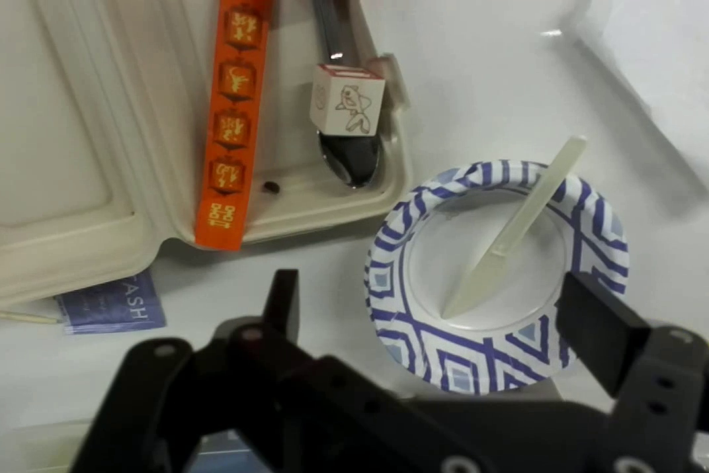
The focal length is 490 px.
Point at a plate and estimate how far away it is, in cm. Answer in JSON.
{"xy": [487, 351], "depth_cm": 32.5}
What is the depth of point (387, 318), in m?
0.302
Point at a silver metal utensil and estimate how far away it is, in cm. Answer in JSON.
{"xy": [349, 153], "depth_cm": 27.2}
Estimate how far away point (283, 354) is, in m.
0.107
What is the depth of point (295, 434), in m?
0.097
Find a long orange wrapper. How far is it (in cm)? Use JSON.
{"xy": [223, 200], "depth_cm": 28.8}
